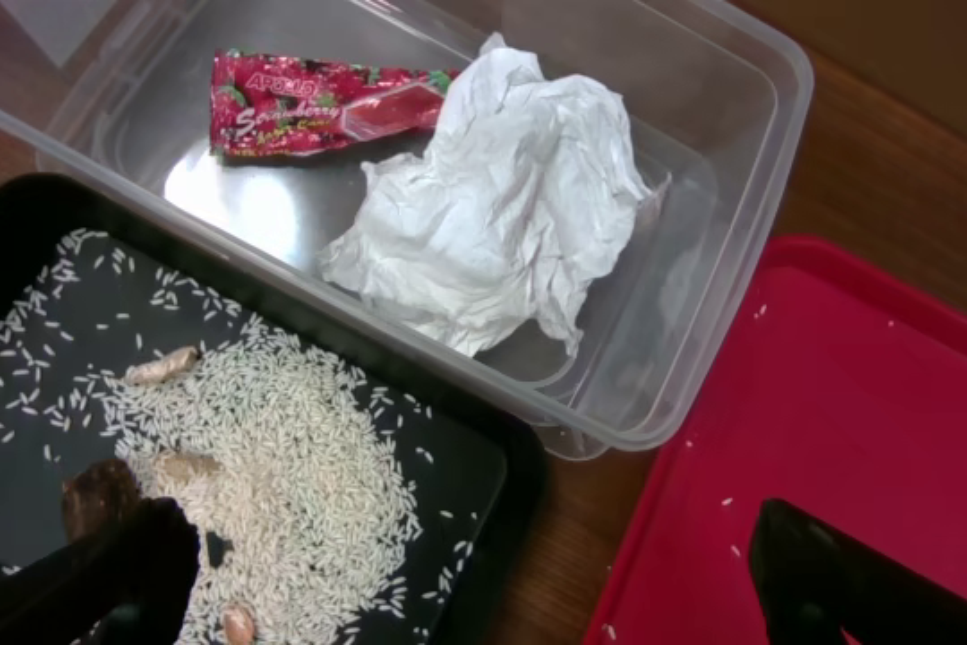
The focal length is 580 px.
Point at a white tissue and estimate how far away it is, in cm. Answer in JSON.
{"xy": [491, 230], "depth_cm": 26.7}
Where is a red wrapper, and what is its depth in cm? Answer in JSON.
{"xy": [296, 106], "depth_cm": 30.2}
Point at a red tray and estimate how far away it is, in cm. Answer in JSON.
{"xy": [869, 414], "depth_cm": 32.0}
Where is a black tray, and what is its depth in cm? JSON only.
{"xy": [482, 482], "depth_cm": 28.6}
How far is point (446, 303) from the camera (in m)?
0.27
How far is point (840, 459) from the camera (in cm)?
31.2
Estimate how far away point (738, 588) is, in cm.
29.1
